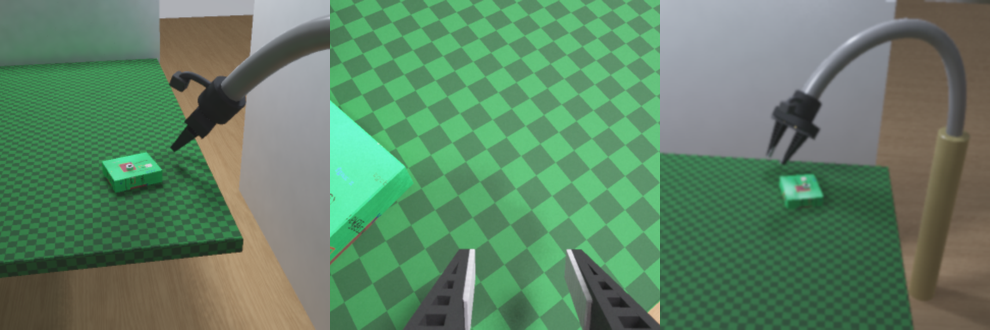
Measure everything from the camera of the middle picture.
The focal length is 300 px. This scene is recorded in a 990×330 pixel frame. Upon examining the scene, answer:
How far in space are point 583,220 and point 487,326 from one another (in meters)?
0.074

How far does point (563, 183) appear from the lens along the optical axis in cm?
17.5

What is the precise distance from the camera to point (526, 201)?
0.169m

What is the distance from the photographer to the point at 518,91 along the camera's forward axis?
0.197 meters

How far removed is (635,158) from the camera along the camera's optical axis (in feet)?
0.609

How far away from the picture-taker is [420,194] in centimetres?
16.6

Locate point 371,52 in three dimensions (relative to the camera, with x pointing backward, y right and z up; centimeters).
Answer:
(-20.0, -8.3, 7.6)

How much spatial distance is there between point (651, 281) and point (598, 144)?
0.266ft

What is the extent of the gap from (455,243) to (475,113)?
8.1 centimetres

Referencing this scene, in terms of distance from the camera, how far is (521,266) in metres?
0.156

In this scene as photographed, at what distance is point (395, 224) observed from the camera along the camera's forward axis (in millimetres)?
158

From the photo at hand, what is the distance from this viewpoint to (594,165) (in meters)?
0.181

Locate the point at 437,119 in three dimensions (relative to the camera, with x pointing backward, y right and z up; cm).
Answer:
(-18.4, -3.5, 2.8)

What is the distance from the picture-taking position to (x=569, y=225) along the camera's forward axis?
0.166 m

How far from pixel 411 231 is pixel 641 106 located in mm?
165

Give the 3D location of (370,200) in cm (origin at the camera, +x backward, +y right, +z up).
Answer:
(-13.7, -5.8, -1.7)

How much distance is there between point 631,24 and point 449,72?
14.3 cm
